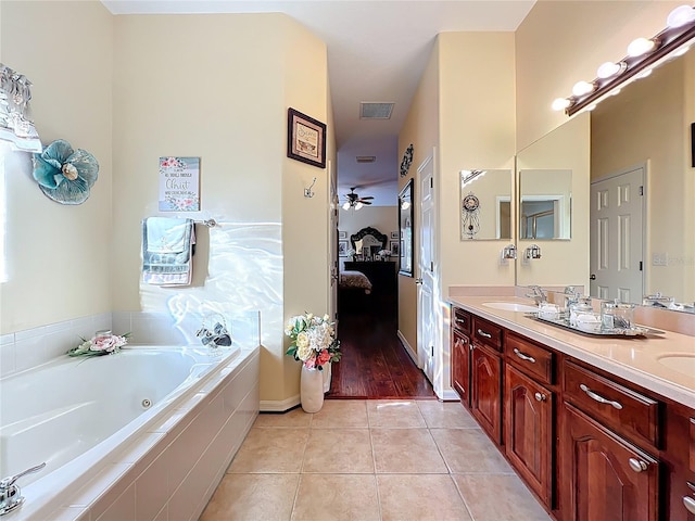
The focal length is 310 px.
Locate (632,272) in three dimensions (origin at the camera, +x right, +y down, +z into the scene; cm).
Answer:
(135, 6, 148)

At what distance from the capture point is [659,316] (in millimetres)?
1363

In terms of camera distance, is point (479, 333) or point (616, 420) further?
point (479, 333)

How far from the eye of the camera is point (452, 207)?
248 cm

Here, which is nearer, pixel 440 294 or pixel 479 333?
pixel 479 333

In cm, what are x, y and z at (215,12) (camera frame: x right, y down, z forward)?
(-97, -183, 229)

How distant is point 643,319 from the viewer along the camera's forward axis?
56.3 inches

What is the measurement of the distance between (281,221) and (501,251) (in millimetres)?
1717

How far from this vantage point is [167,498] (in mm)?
1121

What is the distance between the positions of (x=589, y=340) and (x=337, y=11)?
2578 mm

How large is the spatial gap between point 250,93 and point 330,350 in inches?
79.3

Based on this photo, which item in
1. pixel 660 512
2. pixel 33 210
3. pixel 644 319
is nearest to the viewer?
pixel 660 512

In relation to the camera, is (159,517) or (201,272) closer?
(159,517)

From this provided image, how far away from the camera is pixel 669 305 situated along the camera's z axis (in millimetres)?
1324

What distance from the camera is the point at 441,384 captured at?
250 centimetres

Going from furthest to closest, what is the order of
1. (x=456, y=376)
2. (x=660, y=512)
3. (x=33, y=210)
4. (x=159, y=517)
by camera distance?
(x=456, y=376)
(x=33, y=210)
(x=159, y=517)
(x=660, y=512)

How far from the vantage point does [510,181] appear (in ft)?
8.08

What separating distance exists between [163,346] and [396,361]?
2.29 meters

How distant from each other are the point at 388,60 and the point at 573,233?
214 centimetres

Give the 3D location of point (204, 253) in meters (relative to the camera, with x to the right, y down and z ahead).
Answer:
(-1.06, -0.05, 2.30)

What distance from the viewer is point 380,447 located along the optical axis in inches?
74.8

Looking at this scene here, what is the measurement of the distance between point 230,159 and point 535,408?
2.37 metres

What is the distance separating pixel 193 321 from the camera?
2303 mm
